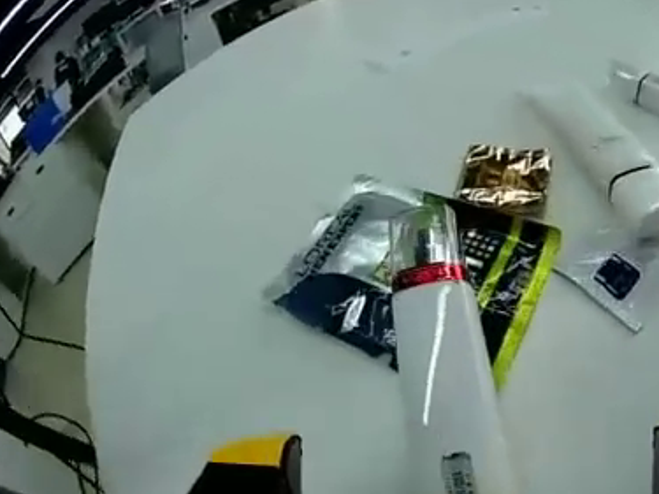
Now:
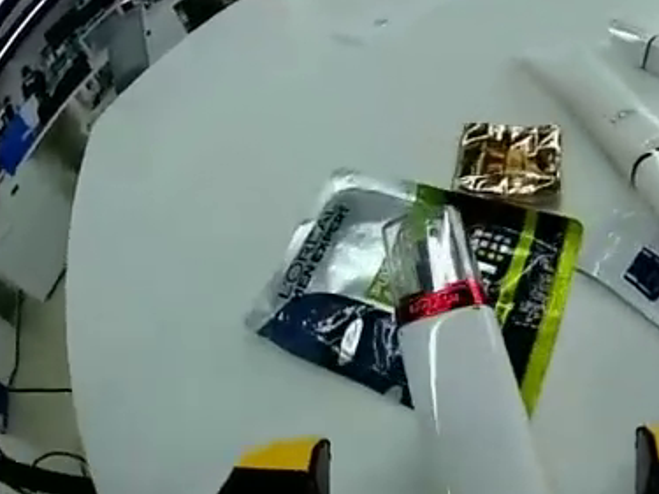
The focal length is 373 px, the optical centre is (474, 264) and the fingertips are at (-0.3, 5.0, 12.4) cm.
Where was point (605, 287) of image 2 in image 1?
[576, 285]
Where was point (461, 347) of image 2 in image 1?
[439, 312]
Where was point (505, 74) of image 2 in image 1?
[510, 106]
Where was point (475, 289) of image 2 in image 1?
[457, 268]
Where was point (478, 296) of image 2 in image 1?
[460, 274]
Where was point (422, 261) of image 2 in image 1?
[420, 249]
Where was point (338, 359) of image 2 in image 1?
[341, 328]
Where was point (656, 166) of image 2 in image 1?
[629, 184]
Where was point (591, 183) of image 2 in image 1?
[575, 200]
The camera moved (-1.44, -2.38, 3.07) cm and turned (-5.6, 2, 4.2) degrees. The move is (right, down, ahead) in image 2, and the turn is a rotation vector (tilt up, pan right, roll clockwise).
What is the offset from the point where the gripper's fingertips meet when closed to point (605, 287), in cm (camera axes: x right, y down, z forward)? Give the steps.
In image 1: (576, 285)
Lens distortion: small
Without the rotation = (576, 285) rotated by (5.6, -2, -4.2) degrees = (562, 242)
Shift in y = 242 - 287 = -45 px
Pixels from centre = 242 - 264 = -22 px
Depth = (focal length * move down - pixels from centre * move ahead) / shift = (373 * (-2.38) - (-22) * 3.07) / (-45) = (-887.74 - (-67.54)) / (-45) = -820.2 / (-45) = 18.2 cm
Right of the camera ~ 6.7 cm
Down from the camera ~ 1.2 cm
Offset = (right, down, depth) - fingertips = (6.7, 1.2, 18.2) - (-0.3, 5.0, 12.4) = (7.0, -3.8, 5.8) cm
Is that point where the fingertips would close? no
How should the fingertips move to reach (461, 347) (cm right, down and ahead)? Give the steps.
In image 1: (439, 312)
Lens distortion: small
Without the rotation = (439, 312) rotated by (5.6, -2, -4.2) degrees = (428, 278)
Shift in y = 278 - 347 = -69 px
Pixels from centre = 278 - 264 = 14 px
Depth = (focal length * move down - pixels from centre * move ahead) / shift = (373 * (-2.38) - 14 * 3.07) / (-69) = (-887.74 - 42.98) / (-69) = -930.72 / (-69) = 13.5 cm
Right of the camera = (x - centre x) * depth / focal length = (461 - 474) * 13.5 / 373 = -0.5 cm
Down from the camera = (y - centre y) * depth / focal length = (347 - 264) * 13.5 / 373 = 3.0 cm
Offset = (right, down, depth) - fingertips = (-0.5, 3.0, 13.5) - (-0.3, 5.0, 12.4) = (-0.2, -2.0, 1.1) cm
Is that point where the fingertips would close? no
